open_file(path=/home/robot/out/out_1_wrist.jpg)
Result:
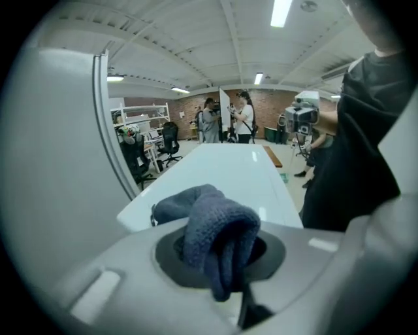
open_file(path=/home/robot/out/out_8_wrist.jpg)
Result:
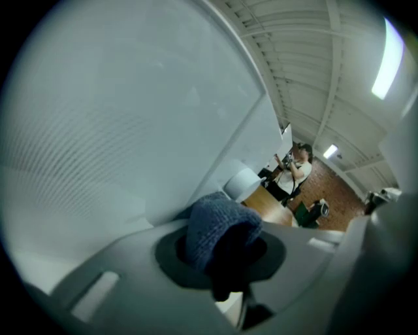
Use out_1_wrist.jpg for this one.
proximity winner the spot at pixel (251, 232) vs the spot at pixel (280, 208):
the spot at pixel (251, 232)
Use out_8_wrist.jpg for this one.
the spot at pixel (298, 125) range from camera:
9.5 feet
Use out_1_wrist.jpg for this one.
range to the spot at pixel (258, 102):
12.3 feet
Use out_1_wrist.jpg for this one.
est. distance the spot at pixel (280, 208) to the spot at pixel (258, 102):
16.7 feet
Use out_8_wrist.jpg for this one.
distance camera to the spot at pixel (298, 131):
10.8 feet
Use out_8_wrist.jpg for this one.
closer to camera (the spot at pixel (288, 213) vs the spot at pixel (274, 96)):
the spot at pixel (288, 213)
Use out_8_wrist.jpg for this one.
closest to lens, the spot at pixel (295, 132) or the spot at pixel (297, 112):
the spot at pixel (297, 112)
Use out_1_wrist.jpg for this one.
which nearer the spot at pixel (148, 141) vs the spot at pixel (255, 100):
the spot at pixel (148, 141)
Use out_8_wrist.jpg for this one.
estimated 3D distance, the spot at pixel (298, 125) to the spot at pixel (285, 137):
8.9 feet
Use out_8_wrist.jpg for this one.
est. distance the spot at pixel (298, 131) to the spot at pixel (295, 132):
0.7 feet
